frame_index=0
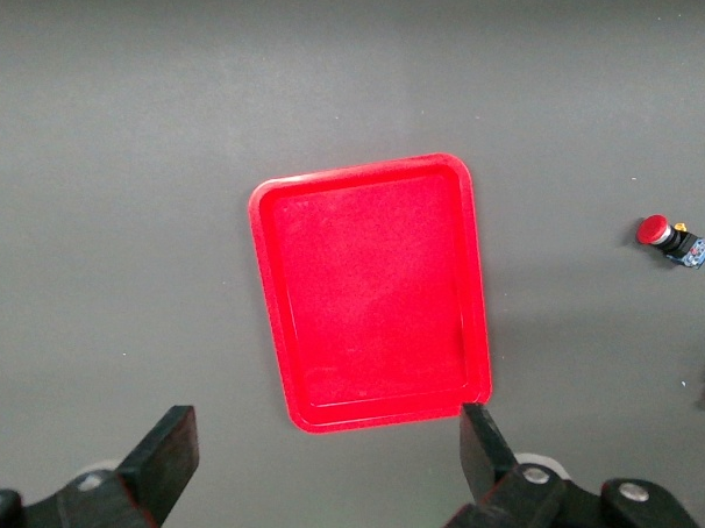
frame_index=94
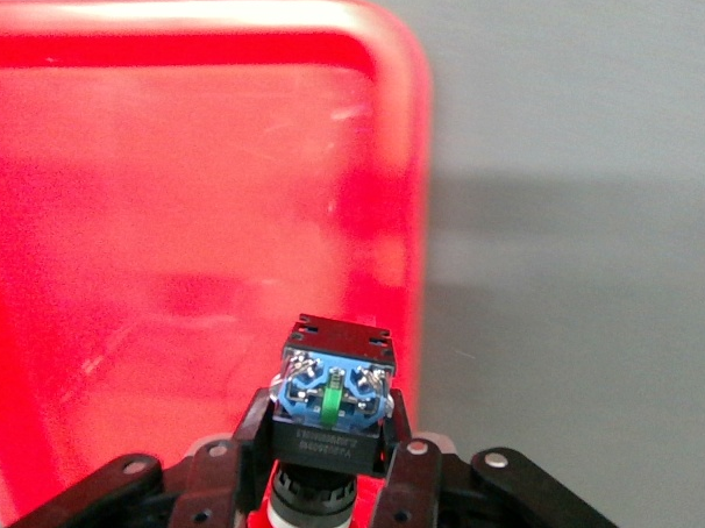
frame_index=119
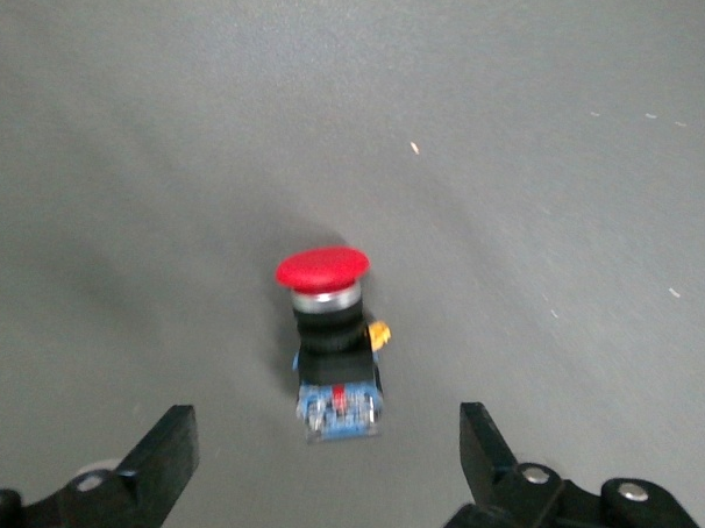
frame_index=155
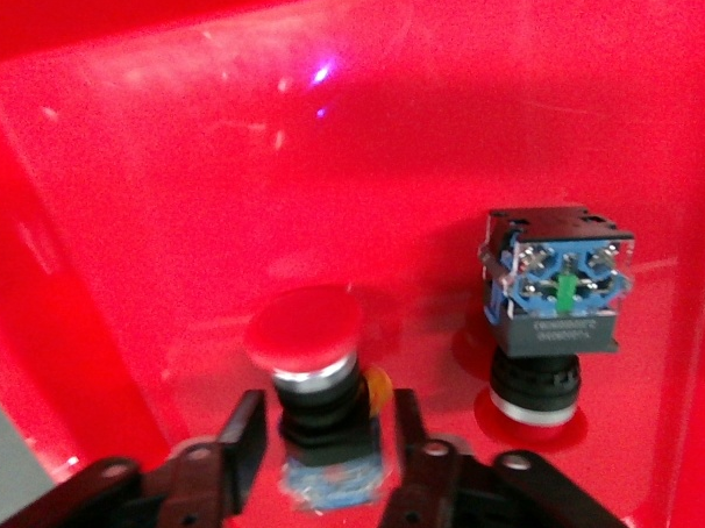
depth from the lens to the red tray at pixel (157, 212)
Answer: approx. 146 mm
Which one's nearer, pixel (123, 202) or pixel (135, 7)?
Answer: pixel (135, 7)
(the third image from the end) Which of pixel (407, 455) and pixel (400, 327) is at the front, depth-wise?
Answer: pixel (407, 455)
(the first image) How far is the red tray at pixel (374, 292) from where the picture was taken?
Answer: approx. 583 mm
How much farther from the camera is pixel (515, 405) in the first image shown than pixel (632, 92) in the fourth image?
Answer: 477 mm
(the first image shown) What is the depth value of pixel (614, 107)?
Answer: approx. 532 mm
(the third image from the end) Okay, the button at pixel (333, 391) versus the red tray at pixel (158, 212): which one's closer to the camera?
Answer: the button
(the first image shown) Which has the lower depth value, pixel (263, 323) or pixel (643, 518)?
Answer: pixel (643, 518)
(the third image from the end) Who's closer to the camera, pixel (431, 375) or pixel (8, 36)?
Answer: pixel (8, 36)
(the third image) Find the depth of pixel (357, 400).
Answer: approx. 193 mm
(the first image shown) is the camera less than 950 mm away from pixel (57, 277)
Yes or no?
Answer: yes
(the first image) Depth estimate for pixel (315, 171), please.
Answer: approx. 556 mm
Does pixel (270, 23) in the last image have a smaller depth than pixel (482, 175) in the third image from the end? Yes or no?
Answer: yes
